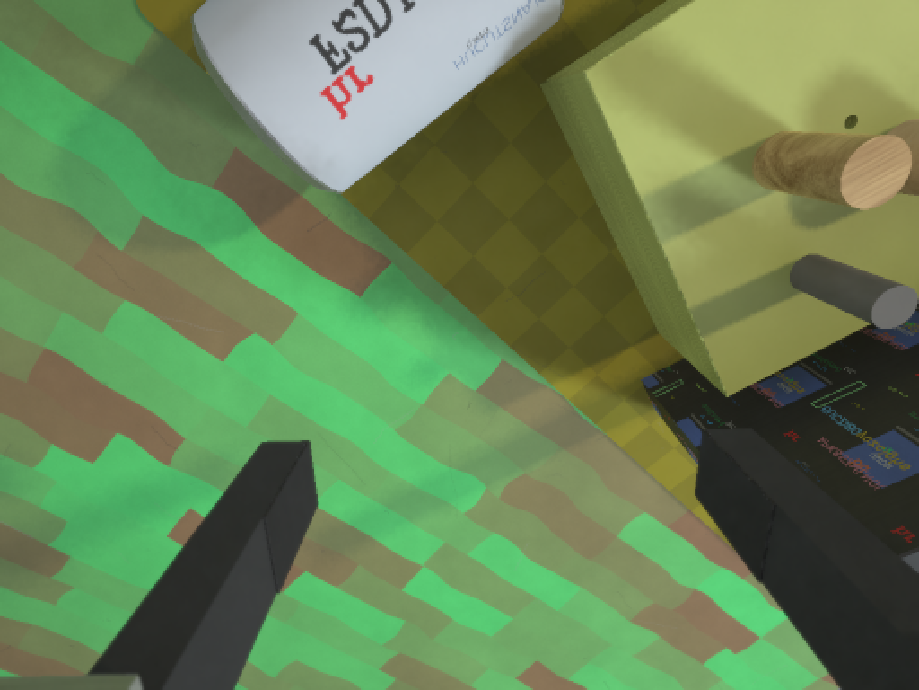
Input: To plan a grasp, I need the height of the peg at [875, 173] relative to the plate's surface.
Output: roughly 4.2 cm
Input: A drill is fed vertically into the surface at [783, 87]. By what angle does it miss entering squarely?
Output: roughly 0°
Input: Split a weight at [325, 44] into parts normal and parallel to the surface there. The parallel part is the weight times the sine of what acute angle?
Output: roughly 1°
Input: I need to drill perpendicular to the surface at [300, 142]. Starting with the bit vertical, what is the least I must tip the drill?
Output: roughly 27°
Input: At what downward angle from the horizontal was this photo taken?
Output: roughly 66°
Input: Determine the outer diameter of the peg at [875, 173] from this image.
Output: roughly 1.9 cm
